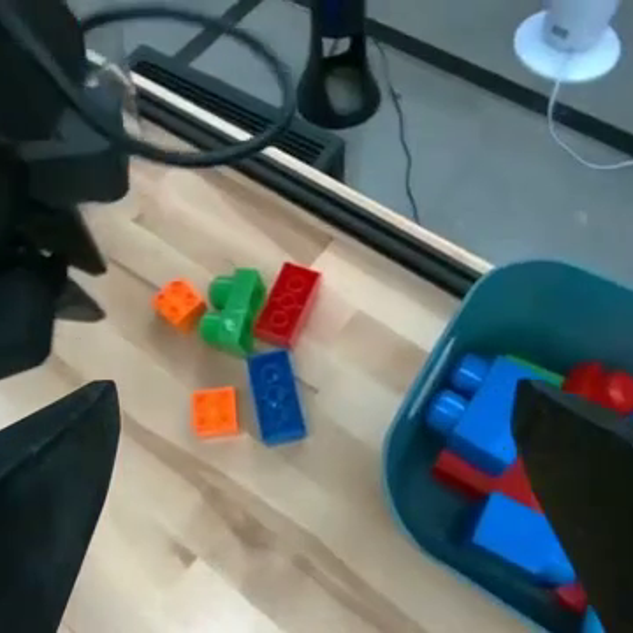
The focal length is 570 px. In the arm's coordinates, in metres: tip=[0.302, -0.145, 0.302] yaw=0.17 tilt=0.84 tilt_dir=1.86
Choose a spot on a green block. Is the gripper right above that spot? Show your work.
Green block: at (236, 291)
Where the gripper would land: (351, 548)
Offset right in the picture ≈ -0.078 m
Offset up in the picture ≈ 0.183 m
Picture right, in the arm's axes = (cos(yaw), sin(yaw)) = (cos(0.17), sin(0.17)) = (0.986, 0.169)
Picture up, in the arm's axes = (-sin(yaw), cos(yaw)) = (-0.169, 0.986)
Move = offset right × picture right + offset up × picture up = -0.078 × (0.986, 0.169) + 0.183 × (-0.169, 0.986) = (-0.108, 0.167) m
Target = tip + move = (0.302, -0.145) + (-0.108, 0.167) = (0.194, 0.022) m
Distance to move = √((-0.108)² + 0.167²) = 0.199 m
Lined up (within 0.02 m)? 0.199 ≥ 0.02, so no
